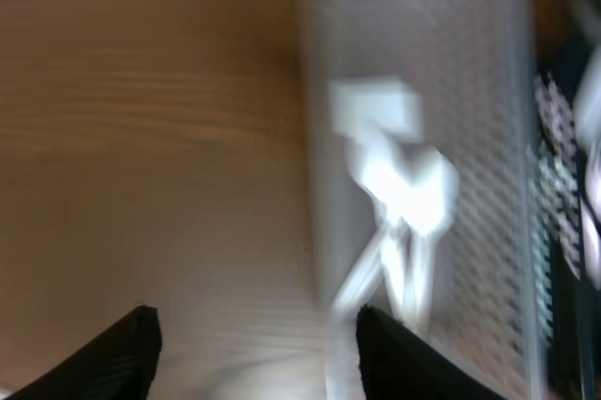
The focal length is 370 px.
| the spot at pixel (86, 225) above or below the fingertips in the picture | above |
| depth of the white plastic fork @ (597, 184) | 31.0 cm |
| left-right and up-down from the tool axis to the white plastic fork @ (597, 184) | right 29.0 cm / down 5.5 cm |
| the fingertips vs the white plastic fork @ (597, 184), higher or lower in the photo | lower |
